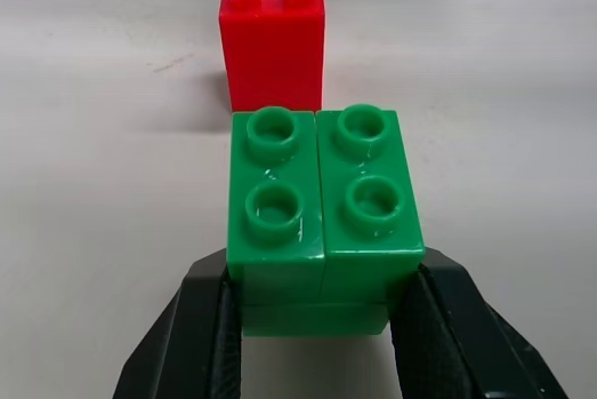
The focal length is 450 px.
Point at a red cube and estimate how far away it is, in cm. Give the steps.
Position in the image: (273, 5)
Edge pixels: (222, 35), (323, 35)
Apparent span = 323 - 222 = 101 px
Actual span ~ 2.9 cm
Distance from the camera = focal length * actual span / apparent span = 450 * 2.9 / 101 = 12.9 cm
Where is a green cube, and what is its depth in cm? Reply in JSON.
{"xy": [275, 250], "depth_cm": 7.6}
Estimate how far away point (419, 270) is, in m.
0.08
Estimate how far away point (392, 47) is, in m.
0.17
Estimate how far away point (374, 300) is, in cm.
8.8
